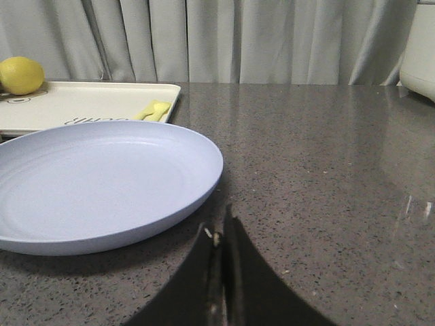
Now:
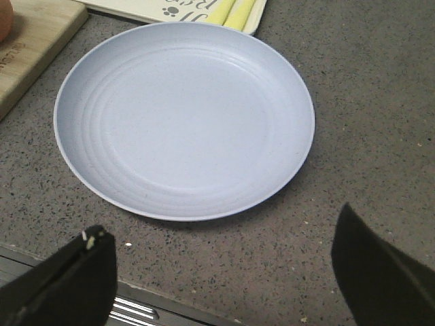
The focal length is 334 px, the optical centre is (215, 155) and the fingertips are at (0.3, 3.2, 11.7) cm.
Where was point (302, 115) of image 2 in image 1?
[215, 166]
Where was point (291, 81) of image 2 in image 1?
[201, 144]
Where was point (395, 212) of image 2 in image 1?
[322, 217]
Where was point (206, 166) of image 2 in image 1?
[123, 216]
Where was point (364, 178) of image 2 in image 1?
[285, 199]
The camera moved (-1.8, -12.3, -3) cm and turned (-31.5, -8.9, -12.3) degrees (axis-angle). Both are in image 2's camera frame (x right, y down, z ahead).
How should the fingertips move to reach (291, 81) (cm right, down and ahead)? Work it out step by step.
Match in image 1: (201, 144)
Lens distortion: small
Corrected for the turn = (201, 144) rotated by (31.5, 8.9, 12.3) degrees = (283, -62)
Shift in y = -62 - 81 = -143 px
Pixels from centre = -62 - 155 = -217 px
Depth = (focal length · move down - pixels from centre · move ahead) / shift = (334 · (-12.3) - (-217) · (-3)) / (-143) = (-4108.2 - 651) / (-143) = -4759.2 / (-143) = 33.3 cm
Right of the camera = (x - centre x) · depth / focal length = (291 - 215) · 33.3 / 334 = 7.6 cm
Down from the camera = (y - centre y) · depth / focal length = (81 - 155) · 33.3 / 334 = -7.4 cm
Offset = (right, down, depth) - fingertips = (7.6, -7.4, 33.3) - (0.3, 3.2, 11.7) = (7.3, -10.6, 21.6) cm
Between the fingers? no
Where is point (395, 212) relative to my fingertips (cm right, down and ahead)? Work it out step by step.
Match in image 1: (322, 217)
Lens distortion: small
Corrected for the turn = (322, 217) rotated by (31.5, 8.9, 12.3) degrees = (392, 57)
Shift in y = 57 - 212 = -155 px
Pixels from centre = 57 - 155 = -98 px
Depth = (focal length · move down - pixels from centre · move ahead) / shift = (334 · (-12.3) - (-98) · (-3)) / (-155) = (-4108.2 - 294) / (-155) = -4402.2 / (-155) = 28.4 cm
Right of the camera ≈ 15.1 cm
Down from the camera ≈ 4.8 cm
Offset = (right, down, depth) - fingertips = (15.1, 4.8, 28.4) - (0.3, 3.2, 11.7) = (14.8, 1.6, 16.7) cm
Between the fingers? no
